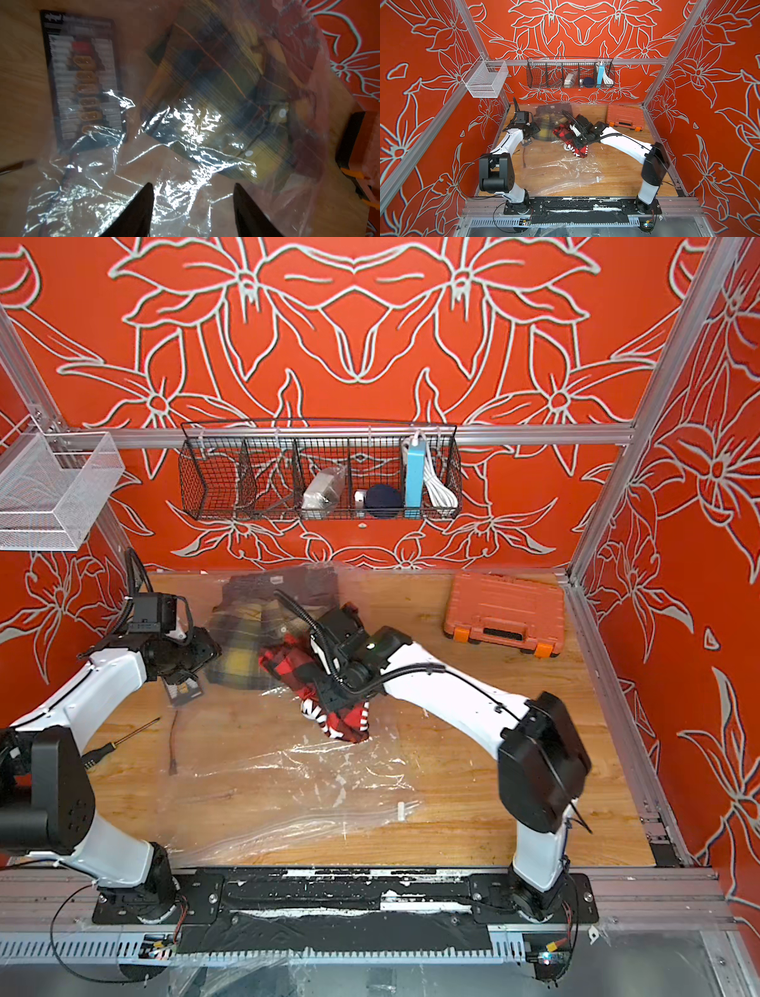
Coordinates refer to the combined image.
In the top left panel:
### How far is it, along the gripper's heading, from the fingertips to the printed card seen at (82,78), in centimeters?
9.5 centimeters

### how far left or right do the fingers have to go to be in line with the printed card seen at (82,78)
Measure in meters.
0.128 meters left

